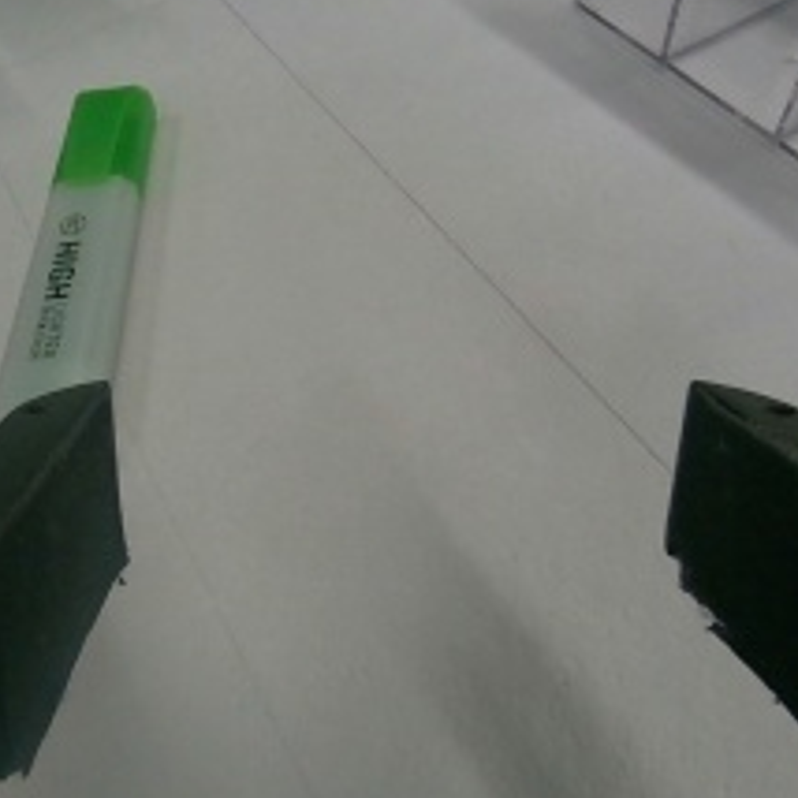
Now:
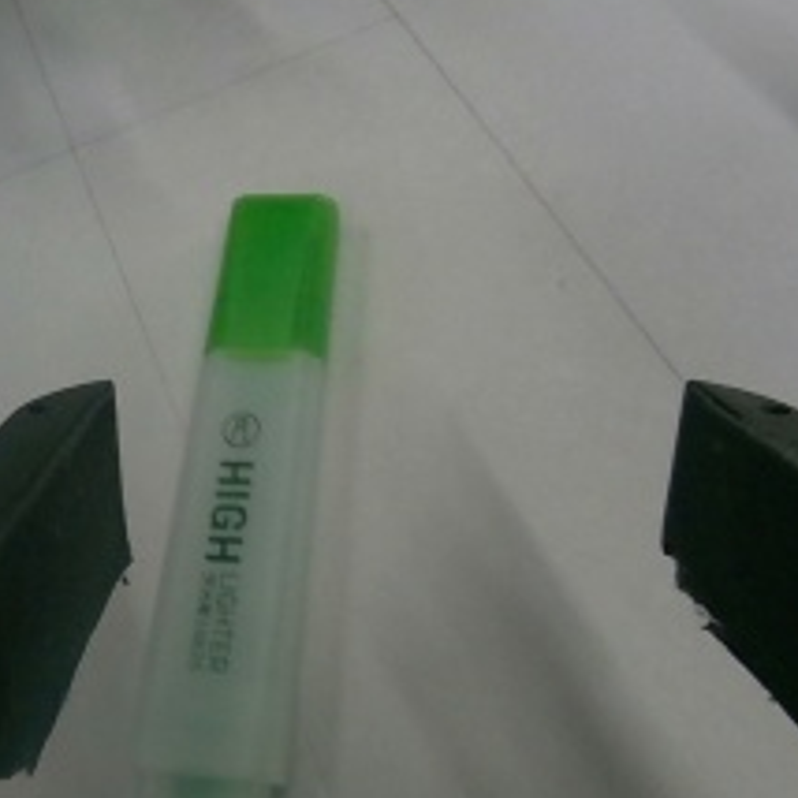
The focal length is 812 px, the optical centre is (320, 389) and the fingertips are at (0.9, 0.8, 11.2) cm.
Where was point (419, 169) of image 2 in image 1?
[218, 75]
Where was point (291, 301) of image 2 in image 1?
[111, 146]
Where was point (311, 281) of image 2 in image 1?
[128, 137]
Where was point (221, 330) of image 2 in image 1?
[60, 171]
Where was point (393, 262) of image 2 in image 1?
[196, 133]
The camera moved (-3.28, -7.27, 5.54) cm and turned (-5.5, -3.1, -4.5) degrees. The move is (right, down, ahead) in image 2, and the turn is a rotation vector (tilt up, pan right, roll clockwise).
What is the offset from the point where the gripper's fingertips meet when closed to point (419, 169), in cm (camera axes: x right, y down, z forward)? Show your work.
In image 1: (218, 75)
Lens distortion: small
Without the rotation = (218, 75) rotated by (5.5, 3.1, 4.5) degrees = (288, -22)
Disparity in y = -22 - 169 = -191 px
Pixels from centre = -22 - 389 = -411 px
Depth = (focal length * move down - pixels from centre * move ahead) / disparity = (812 * (-7.27) - (-411) * 5.54) / (-191) = (-5903.24 - (-2276.94)) / (-191) = -3626.3 / (-191) = 19.0 cm
Right of the camera = (x - centre x) * depth / focal length = (419 - 320) * 19.0 / 812 = 2.3 cm
Down from the camera = (y - centre y) * depth / focal length = (169 - 389) * 19.0 / 812 = -5.1 cm
Offset = (right, down, depth) - fingertips = (2.3, -5.1, 19.0) - (0.9, 0.8, 11.2) = (1.4, -5.9, 7.8) cm
Between the fingers? no
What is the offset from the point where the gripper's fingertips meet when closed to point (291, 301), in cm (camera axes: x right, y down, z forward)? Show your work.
In image 1: (111, 146)
Lens distortion: small
Without the rotation = (111, 146) rotated by (5.5, 3.1, 4.5) degrees = (174, 47)
Disparity in y = 47 - 301 = -254 px
Pixels from centre = 47 - 389 = -342 px
Depth = (focal length * move down - pixels from centre * move ahead) / disparity = (812 * (-7.27) - (-342) * 5.54) / (-254) = (-5903.24 - (-1894.68)) / (-254) = -4008.56 / (-254) = 15.8 cm
Right of the camera = (x - centre x) * depth / focal length = (291 - 320) * 15.8 / 812 = -0.6 cm
Down from the camera = (y - centre y) * depth / focal length = (301 - 389) * 15.8 / 812 = -1.7 cm
Offset = (right, down, depth) - fingertips = (-0.6, -1.7, 15.8) - (0.9, 0.8, 11.2) = (-1.5, -2.5, 4.6) cm
Between the fingers? no
